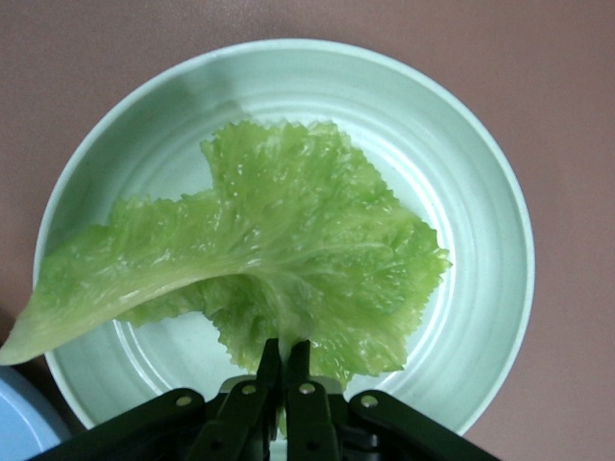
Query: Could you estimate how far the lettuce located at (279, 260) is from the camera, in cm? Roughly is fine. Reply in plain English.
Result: Looking through the camera, the lettuce located at (279, 260) is about 14cm away.
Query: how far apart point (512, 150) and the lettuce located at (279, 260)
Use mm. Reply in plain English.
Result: The segment joining point (512, 150) and the lettuce located at (279, 260) has a length of 122mm.
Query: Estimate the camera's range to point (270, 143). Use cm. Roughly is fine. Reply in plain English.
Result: From the lens, point (270, 143) is about 15cm away.
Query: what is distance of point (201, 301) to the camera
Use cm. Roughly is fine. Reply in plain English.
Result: In camera coordinates, point (201, 301) has a depth of 15cm.
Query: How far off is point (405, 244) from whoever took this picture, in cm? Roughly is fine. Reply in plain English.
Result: In camera coordinates, point (405, 244) has a depth of 15cm.
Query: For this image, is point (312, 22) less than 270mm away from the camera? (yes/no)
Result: yes
